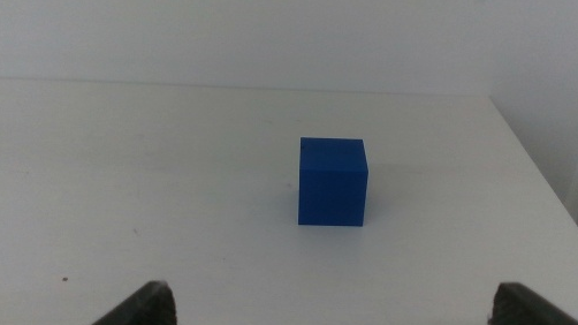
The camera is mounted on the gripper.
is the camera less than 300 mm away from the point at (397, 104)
nope
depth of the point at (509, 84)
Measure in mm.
I'd say 630 mm.
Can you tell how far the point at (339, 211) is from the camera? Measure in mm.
Maybe 393 mm.
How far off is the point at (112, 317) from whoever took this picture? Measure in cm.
The camera is 9.6 cm from the point at (112, 317).
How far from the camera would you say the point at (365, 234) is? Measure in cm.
I'd say 39.3 cm.
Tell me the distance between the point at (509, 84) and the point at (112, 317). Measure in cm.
About 62.4 cm.
